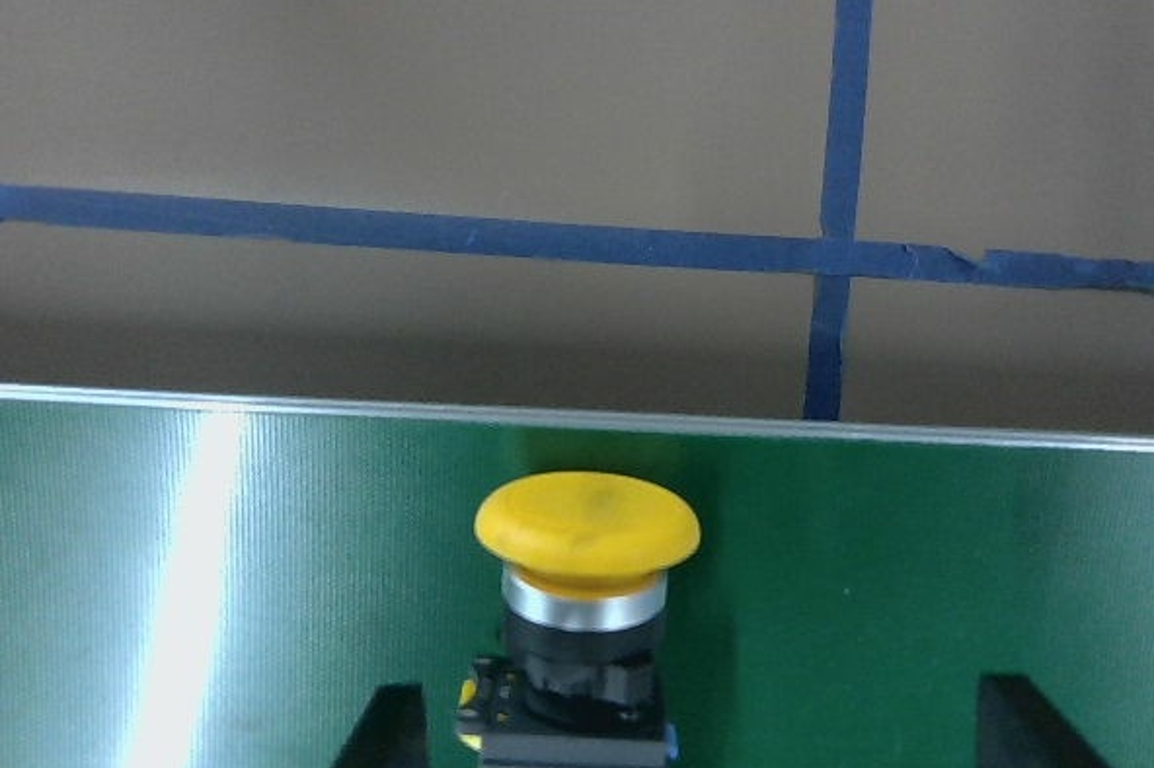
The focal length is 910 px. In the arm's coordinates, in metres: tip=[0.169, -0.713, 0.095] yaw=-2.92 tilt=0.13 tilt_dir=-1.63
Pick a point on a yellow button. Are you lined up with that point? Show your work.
Yellow button: at (587, 535)
Where the gripper would land: (681, 653)
Offset right in the image ≈ -0.018 m
Offset up in the image ≈ 0.029 m
Image right, in the arm's axes = (cos(yaw), sin(yaw)) = (cos(-2.92), sin(-2.92)) = (-0.976, -0.220)
Image up, in the arm's axes = (-sin(yaw), cos(yaw)) = (0.220, -0.976)
Move = offset right × image right + offset up × image up = -0.018 × (-0.976, -0.220) + 0.029 × (0.220, -0.976) = (0.024, -0.024) m
Goal = tip + move = (0.169, -0.713) + (0.024, -0.024) = (0.193, -0.737) m
Distance to move = √(0.024² + (-0.024)²) = 0.034 m
Lined up (within 0.02 m)? 0.034 ≥ 0.02, so no
